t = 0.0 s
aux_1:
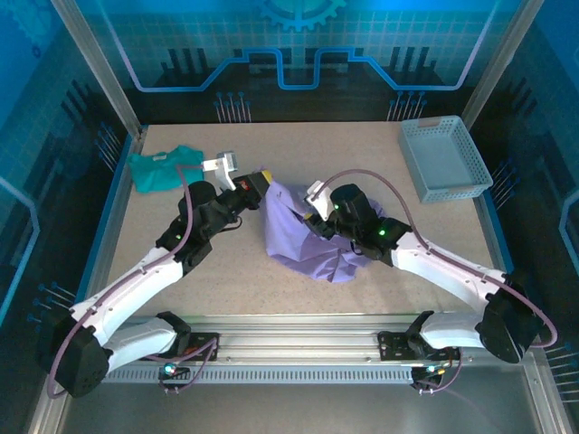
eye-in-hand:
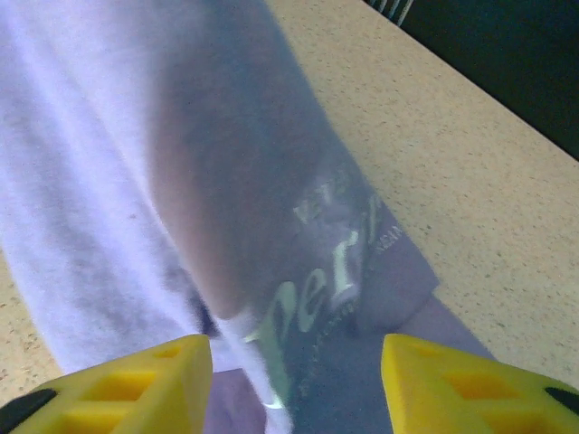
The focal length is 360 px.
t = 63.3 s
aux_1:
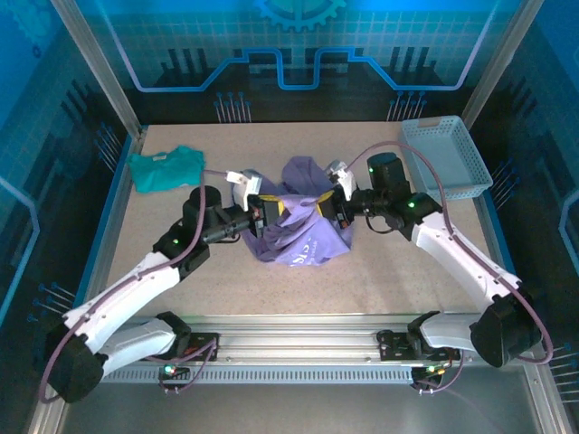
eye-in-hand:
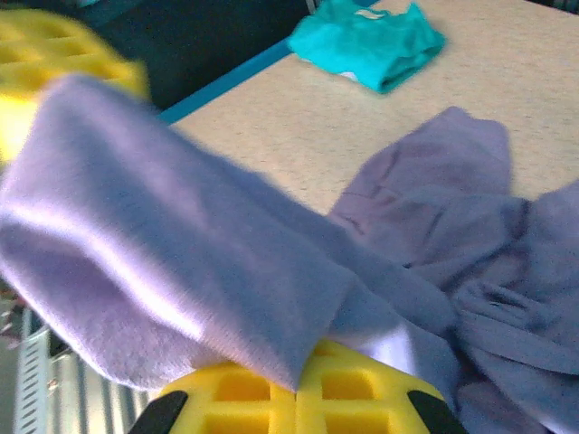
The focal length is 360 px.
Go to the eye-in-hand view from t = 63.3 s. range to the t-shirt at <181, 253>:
6.2 cm
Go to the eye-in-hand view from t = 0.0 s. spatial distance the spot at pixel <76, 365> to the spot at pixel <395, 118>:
39.4 cm
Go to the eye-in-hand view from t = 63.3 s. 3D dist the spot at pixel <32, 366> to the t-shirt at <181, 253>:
50.5 cm
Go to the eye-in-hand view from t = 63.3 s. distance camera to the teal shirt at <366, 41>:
51.5 cm
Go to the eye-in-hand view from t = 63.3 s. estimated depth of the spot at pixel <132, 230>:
6.2 cm
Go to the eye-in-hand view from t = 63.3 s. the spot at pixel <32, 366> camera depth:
43.1 cm
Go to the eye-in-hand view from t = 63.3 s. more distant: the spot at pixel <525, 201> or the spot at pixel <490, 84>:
the spot at pixel <490, 84>
